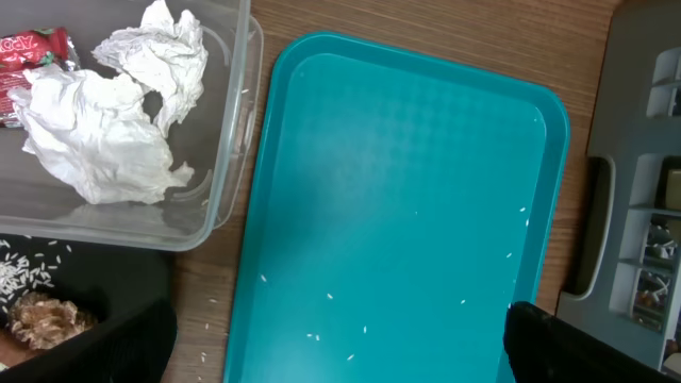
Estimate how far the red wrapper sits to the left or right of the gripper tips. Left 0.217 m
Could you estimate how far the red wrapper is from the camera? 0.245 m
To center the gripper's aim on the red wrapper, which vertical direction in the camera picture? Up
